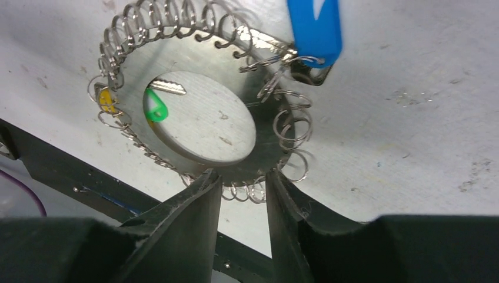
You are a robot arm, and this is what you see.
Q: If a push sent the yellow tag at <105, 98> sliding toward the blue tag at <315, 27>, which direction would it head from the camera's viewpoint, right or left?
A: Right.
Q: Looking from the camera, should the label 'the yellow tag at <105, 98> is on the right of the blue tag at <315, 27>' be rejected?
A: Yes.
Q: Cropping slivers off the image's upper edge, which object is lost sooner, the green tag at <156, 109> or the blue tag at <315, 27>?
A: The blue tag.
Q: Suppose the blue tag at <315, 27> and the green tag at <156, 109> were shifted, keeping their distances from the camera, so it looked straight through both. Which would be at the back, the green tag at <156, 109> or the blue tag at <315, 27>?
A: The green tag.
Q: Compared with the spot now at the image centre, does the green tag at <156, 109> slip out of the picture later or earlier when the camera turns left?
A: Later.
